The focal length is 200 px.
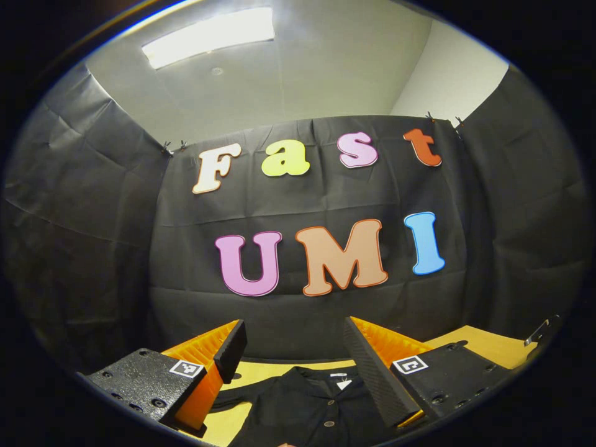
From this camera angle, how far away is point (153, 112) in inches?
57.04

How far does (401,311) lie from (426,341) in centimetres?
24.1

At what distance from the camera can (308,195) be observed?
80.2 cm

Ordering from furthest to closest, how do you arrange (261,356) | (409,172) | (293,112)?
(293,112) > (409,172) > (261,356)

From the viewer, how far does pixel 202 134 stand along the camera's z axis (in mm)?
2094

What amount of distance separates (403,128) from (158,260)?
152.5 centimetres

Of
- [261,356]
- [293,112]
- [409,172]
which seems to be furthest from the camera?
[293,112]

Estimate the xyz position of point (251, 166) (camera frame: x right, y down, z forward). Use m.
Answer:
(-0.224, -0.311, 0.891)

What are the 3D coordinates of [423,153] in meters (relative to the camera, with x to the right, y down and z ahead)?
(0.643, -0.411, 0.801)

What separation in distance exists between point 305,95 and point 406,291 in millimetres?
2151

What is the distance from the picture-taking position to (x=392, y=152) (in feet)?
2.673

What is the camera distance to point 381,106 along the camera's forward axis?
1.764 meters

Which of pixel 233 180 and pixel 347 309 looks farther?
pixel 233 180

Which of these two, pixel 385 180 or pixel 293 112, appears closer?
pixel 385 180

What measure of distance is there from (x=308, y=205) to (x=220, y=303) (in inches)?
23.12

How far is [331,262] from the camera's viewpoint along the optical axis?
0.707 metres

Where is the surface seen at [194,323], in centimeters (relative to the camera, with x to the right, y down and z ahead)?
(-45.4, 50.0, 67.7)

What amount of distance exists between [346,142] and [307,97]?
1.402 m

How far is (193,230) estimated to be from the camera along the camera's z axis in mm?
828

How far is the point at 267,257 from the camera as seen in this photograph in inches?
29.23

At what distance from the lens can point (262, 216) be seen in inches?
31.46

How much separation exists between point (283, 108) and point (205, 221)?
5.949 ft

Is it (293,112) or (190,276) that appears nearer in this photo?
(190,276)
